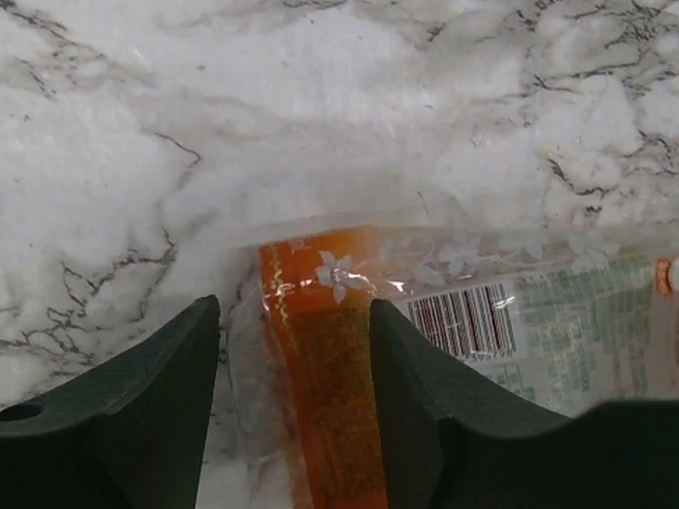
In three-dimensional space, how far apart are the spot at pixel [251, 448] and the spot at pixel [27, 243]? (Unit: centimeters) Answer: Approx. 8.8cm.
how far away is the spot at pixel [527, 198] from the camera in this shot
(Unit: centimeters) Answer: Approx. 18.8cm.
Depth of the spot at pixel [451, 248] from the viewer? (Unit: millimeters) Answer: Approx. 162mm.
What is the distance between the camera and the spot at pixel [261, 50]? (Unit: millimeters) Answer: Approx. 155mm.
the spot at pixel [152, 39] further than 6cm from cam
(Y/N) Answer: Y.
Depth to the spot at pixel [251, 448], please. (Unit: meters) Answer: Approx. 0.168m.
